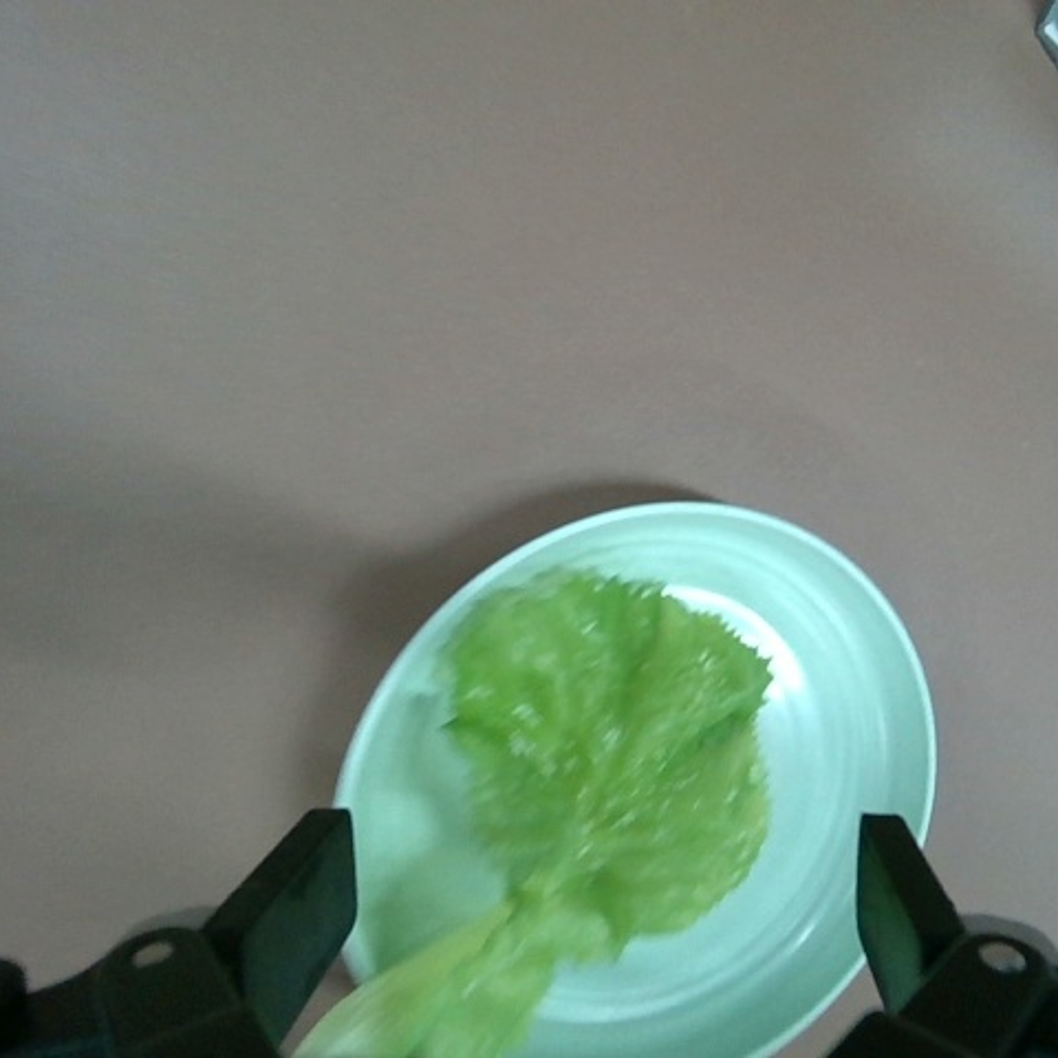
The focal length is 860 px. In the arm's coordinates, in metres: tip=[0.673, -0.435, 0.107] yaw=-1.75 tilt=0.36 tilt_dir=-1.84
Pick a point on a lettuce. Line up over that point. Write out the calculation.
Lettuce: pixel (605, 699)
Where the gripper would land: (509, 712)
Gap right in the picture ≈ 0.029 m
Gap up in the picture ≈ 0.001 m
Picture right, in the arm's axes = (cos(yaw), sin(yaw)) = (cos(-1.75), sin(-1.75)) = (-0.178, -0.984)
Picture up, in the arm's axes = (-sin(yaw), cos(yaw)) = (0.984, -0.178)
Move = gap right * picture right + gap up * picture up = 0.029 * (-0.178, -0.984) + 0.001 * (0.984, -0.178) = (-0.004, -0.029) m
Target = tip + move = (0.673, -0.435) + (-0.004, -0.029) = (0.669, -0.464) m
Distance to move = sqrt((-0.004)^2 + (-0.029)^2) = 0.029 m
Lined up already (within 0.02 m)? 0.029 >= 0.02, so no
